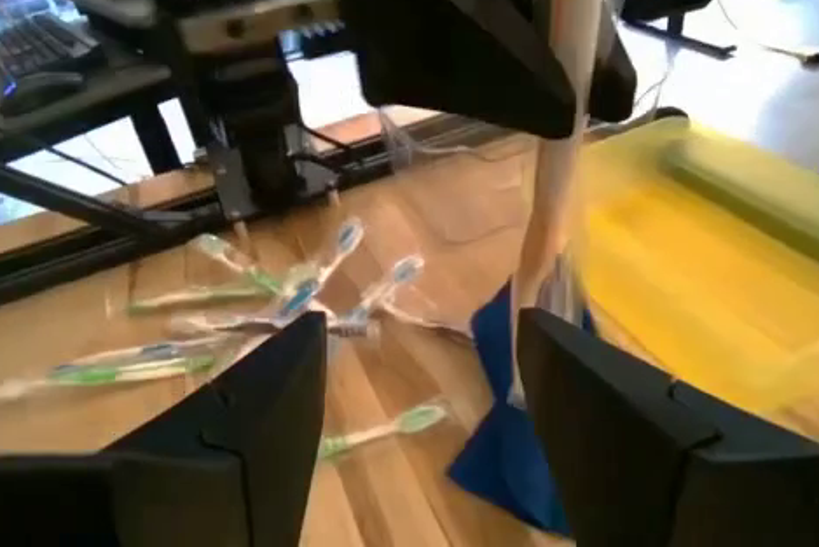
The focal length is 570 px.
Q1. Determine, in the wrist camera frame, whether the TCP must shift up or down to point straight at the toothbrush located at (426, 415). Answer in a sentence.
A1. To line up on the toothbrush located at (426, 415), the camera view shows the gripper should go down.

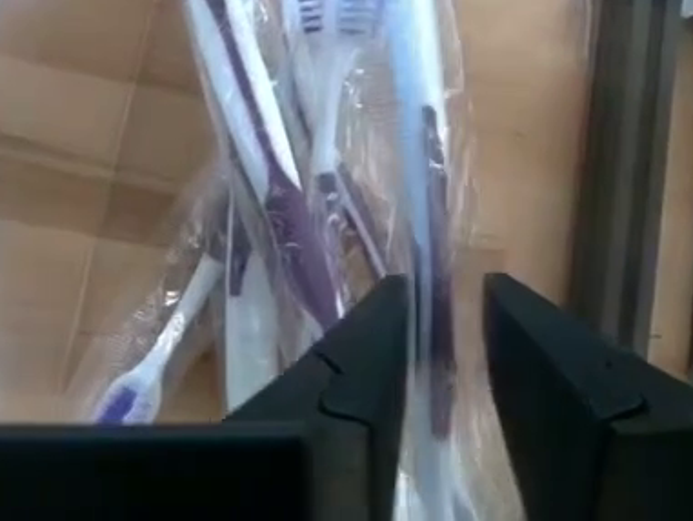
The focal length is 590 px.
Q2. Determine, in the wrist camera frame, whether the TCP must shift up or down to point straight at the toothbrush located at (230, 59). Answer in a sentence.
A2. To line up on the toothbrush located at (230, 59), the camera view shows the gripper should go up.

